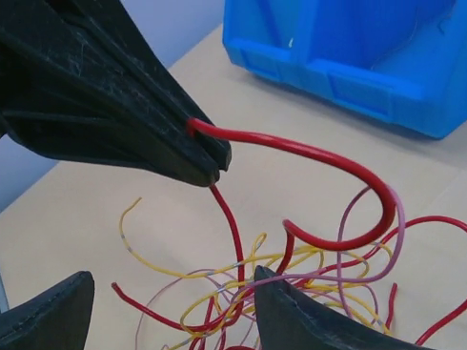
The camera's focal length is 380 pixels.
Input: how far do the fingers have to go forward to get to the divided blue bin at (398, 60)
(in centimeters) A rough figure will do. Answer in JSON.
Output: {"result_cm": 30}
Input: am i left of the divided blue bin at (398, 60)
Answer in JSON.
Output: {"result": true}
